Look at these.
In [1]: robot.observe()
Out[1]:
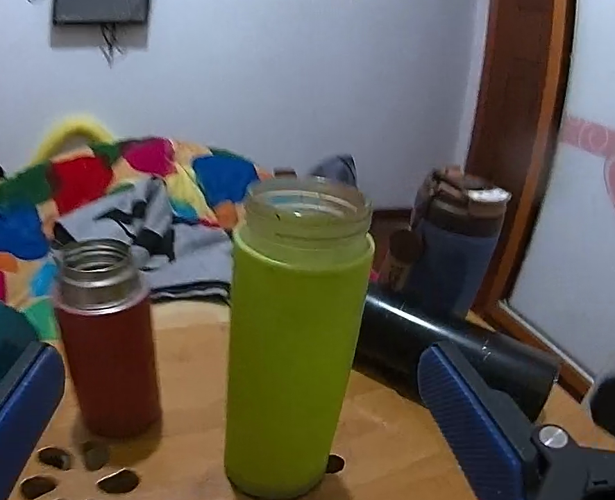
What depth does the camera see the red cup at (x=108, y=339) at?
21.2 centimetres.
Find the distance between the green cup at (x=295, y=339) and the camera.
17.6 centimetres.
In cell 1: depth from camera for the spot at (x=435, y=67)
225.7 centimetres.
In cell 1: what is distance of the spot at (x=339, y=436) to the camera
28.4 centimetres.
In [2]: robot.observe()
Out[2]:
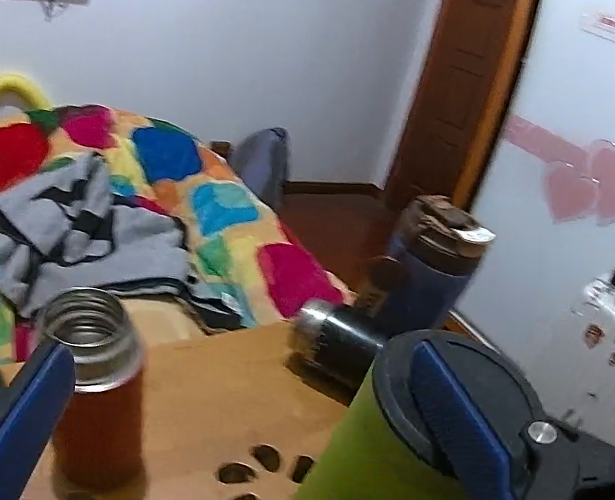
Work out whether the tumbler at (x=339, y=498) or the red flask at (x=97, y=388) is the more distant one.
The red flask.
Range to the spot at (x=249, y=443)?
28.8 centimetres.
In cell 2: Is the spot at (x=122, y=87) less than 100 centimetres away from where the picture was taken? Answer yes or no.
No.
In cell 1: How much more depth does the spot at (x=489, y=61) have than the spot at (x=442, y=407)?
214.4 centimetres.
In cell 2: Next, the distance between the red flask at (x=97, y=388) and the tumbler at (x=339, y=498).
11.7 centimetres.
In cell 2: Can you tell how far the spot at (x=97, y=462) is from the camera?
20.1 centimetres.
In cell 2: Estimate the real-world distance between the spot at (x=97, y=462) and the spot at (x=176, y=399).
10.5 centimetres.
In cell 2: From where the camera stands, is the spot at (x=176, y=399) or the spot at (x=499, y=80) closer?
The spot at (x=176, y=399).
